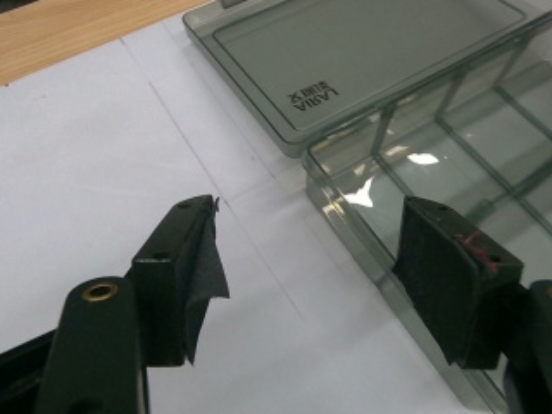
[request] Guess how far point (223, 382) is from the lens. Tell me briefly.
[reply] I'd say 165 mm.
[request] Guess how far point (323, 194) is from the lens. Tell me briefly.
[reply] I'd say 196 mm.
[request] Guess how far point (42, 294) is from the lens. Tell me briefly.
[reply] I'd say 181 mm.
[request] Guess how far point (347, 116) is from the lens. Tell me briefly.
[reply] I'd say 177 mm.
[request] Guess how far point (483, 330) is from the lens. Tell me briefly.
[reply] I'd say 74 mm.
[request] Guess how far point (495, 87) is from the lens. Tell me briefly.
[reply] I'd say 237 mm.
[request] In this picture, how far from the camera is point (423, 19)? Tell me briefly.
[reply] I'd estimate 266 mm.
